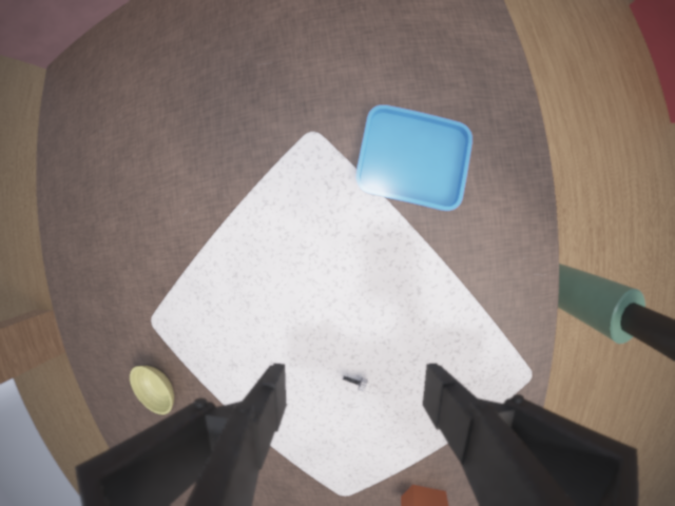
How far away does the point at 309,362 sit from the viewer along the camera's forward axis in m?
0.384

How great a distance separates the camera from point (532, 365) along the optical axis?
34.5 centimetres

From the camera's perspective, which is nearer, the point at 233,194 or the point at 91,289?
the point at 233,194

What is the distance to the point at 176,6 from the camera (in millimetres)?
337

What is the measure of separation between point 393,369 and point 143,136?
50.3 cm

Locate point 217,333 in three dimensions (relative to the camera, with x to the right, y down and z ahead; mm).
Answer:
(-172, 116, 397)

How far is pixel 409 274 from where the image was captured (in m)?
0.351

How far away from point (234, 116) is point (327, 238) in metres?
0.205

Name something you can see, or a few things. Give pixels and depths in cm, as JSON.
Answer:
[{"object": "tray", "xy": [415, 157], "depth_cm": 32.9}, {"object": "bowl", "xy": [152, 389], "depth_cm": 42.9}, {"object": "bolt", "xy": [357, 382], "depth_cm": 36.7}, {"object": "block", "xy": [424, 497], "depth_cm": 36.9}]

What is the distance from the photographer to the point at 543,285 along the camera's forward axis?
330 mm

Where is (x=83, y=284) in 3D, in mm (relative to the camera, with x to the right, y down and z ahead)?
(-489, 60, 430)

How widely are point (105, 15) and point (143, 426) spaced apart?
876 millimetres

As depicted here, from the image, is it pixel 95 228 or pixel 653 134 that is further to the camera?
pixel 653 134

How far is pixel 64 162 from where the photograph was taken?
1.327 feet

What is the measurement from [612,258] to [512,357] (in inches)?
50.24

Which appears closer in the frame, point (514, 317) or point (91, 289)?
point (514, 317)

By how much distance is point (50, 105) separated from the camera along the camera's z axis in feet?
1.304

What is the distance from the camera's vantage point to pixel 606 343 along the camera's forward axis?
1.062 m
